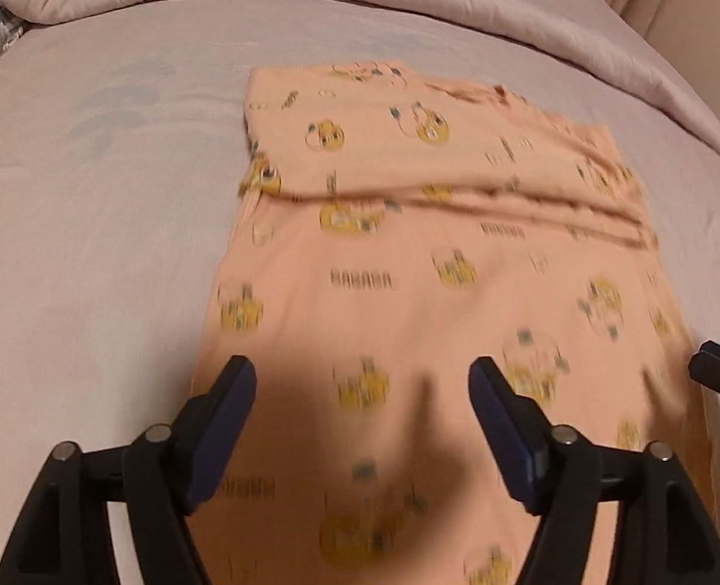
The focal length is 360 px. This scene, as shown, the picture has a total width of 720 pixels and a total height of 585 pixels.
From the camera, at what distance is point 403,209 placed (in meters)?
0.198

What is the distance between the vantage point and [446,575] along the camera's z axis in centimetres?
11.7

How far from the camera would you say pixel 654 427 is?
0.544 ft

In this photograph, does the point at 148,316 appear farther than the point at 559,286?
No

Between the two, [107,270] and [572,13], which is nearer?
[107,270]

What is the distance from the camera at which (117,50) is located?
23.0cm

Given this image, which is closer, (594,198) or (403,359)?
(403,359)

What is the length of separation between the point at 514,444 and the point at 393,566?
0.287 feet

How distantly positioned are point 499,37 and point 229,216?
0.439 meters

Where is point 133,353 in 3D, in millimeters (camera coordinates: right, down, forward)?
(-98, 28, 136)

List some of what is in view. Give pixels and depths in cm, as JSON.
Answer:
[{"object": "pale lilac bed sheet", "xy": [61, 237], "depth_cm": 14.8}, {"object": "peach garment", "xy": [441, 261], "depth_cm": 18.7}]

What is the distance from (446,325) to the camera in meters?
0.171

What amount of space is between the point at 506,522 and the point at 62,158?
0.329m

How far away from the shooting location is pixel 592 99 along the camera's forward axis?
1.169 feet

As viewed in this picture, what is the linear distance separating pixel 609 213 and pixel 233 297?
27.3 cm

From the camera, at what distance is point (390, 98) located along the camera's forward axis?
0.241 meters

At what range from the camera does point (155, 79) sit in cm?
21.6

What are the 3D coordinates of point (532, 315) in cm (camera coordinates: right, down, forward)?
(9.3, 1.3, 18.2)
